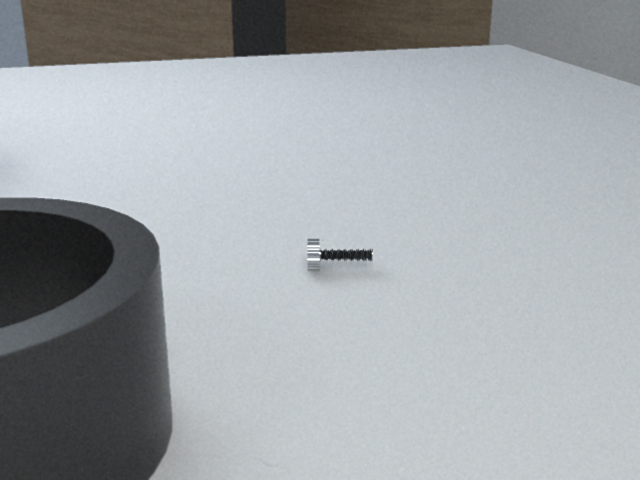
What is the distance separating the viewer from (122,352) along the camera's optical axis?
0.578 feet

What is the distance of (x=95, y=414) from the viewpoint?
0.565 feet

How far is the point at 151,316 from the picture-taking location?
0.188m

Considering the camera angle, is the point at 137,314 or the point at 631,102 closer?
the point at 137,314

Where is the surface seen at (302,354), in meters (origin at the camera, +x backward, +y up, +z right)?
(-0.249, -0.034, -0.005)

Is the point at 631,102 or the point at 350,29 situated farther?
the point at 350,29

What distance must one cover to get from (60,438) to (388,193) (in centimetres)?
24.4

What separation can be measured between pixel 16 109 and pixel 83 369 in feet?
1.378

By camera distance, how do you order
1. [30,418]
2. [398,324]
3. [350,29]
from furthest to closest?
[350,29]
[398,324]
[30,418]

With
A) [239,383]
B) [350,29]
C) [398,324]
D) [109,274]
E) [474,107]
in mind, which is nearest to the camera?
[109,274]

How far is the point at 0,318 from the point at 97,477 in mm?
80

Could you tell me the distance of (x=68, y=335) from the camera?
6.37 inches

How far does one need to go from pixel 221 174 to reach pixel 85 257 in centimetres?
19.5

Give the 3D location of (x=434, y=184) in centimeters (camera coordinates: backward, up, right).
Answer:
(-39.9, 2.7, 5.5)

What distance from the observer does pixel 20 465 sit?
0.163 m

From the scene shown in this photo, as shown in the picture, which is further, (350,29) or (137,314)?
(350,29)

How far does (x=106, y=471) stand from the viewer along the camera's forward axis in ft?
0.587

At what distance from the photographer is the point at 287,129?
1.626ft

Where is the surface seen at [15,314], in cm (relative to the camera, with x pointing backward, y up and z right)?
(-23.7, -2.1, -8.7)

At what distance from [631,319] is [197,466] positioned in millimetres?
152

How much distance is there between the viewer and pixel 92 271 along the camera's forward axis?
0.728 feet

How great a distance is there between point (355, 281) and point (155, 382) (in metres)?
0.117

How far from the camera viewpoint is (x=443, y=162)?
43.3 centimetres
